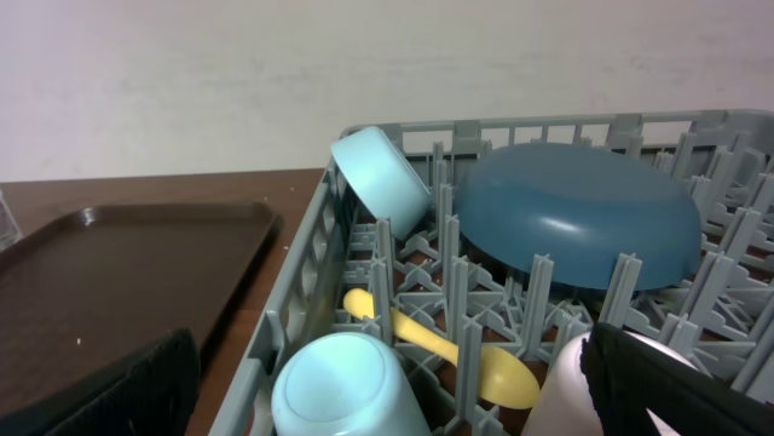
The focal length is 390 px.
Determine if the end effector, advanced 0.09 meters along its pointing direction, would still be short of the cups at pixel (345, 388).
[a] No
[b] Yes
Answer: a
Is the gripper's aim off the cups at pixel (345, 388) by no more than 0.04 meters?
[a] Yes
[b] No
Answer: b
